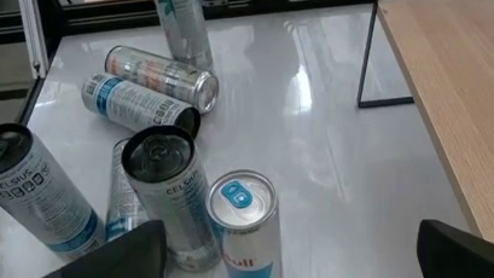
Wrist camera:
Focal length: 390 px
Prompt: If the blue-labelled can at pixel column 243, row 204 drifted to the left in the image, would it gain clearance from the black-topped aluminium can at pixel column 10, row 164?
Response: No

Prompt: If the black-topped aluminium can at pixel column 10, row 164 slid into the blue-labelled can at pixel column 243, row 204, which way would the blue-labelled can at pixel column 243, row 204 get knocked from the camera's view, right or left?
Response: Right

